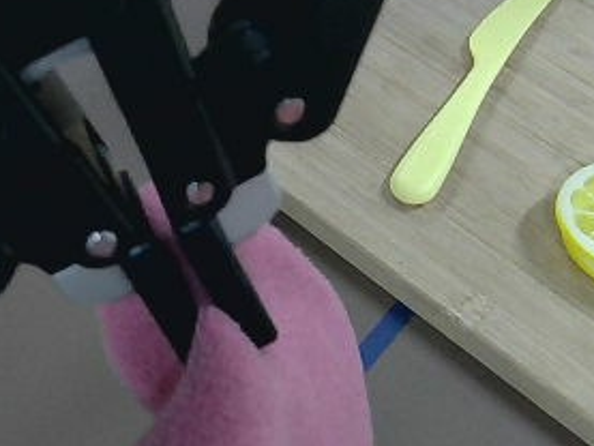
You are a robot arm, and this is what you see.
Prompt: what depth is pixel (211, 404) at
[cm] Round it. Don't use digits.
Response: Eighteen centimetres

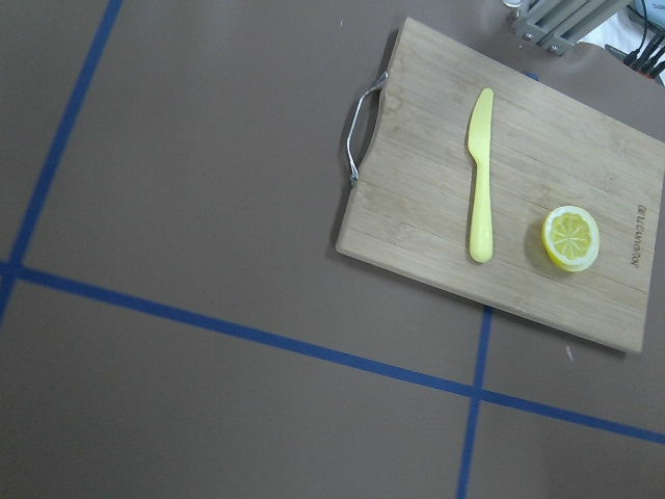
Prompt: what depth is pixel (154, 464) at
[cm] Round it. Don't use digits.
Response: Thirty-eight centimetres

